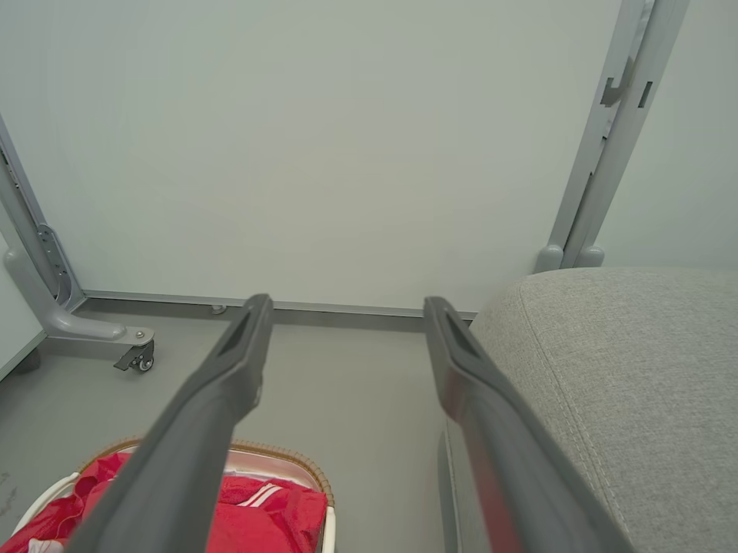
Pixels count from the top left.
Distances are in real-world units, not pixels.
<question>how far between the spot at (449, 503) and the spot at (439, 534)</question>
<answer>Straight line: 4.3 centimeters.</answer>
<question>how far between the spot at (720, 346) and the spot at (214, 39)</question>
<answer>Straight line: 66.0 centimeters.</answer>
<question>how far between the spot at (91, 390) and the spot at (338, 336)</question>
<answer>Straight line: 48.7 centimeters.</answer>
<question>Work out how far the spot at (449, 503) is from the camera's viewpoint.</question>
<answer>Roughly 52.8 centimeters from the viewpoint.</answer>
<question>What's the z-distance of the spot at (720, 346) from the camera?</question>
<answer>I'd estimate 29.4 centimeters.</answer>
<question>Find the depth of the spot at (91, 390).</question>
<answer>65.2 centimeters from the camera.</answer>
